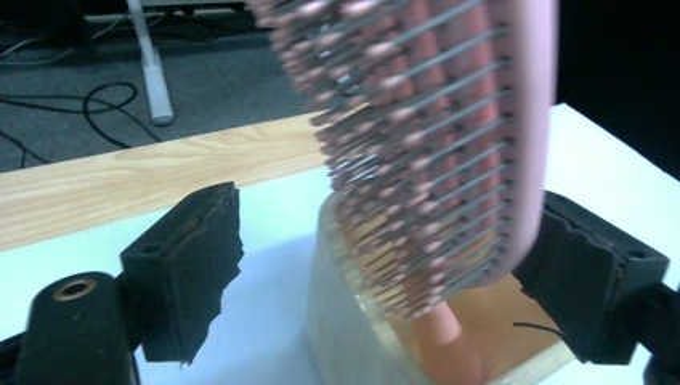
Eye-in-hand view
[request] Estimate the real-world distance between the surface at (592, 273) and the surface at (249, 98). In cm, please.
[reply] ~140.8 cm.
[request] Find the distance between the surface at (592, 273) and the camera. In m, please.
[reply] ~0.070 m.
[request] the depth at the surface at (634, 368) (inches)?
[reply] ~8.5 in.
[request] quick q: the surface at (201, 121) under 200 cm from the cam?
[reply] Yes.
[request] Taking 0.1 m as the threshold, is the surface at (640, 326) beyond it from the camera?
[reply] No.
